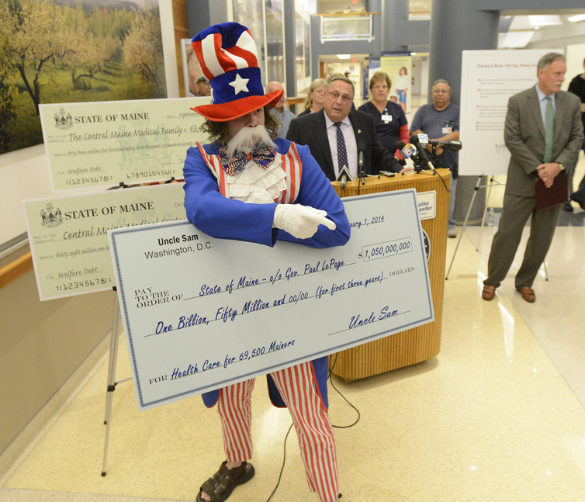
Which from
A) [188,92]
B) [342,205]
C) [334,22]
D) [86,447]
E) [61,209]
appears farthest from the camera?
[334,22]

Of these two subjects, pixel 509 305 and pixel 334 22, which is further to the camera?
pixel 334 22

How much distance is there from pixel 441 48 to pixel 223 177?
5062mm

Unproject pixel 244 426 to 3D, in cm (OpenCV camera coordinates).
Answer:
(-20, 72, 202)

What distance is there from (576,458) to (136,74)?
12.3 ft

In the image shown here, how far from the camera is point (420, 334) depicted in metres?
2.89

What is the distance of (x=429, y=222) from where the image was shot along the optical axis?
106 inches

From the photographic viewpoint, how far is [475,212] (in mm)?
5755

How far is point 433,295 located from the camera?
113 inches

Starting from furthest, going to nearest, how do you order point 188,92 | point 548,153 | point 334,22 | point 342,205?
point 334,22
point 188,92
point 548,153
point 342,205

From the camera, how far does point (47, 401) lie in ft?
8.77

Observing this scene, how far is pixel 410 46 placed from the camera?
1437 centimetres

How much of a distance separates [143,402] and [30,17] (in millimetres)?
2018

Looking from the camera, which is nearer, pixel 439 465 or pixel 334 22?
pixel 439 465

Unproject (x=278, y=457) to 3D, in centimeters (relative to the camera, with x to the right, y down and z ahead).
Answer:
(-7, 97, 232)

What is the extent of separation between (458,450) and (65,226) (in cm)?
203

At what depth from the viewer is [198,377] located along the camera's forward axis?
1547 millimetres

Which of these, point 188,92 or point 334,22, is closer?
point 188,92

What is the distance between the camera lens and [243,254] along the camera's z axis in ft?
5.02

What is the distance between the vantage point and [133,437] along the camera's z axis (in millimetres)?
2509

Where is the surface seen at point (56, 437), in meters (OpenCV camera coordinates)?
(-1.21, 0.95, 2.52)

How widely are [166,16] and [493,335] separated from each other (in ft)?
12.5

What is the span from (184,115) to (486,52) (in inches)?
111
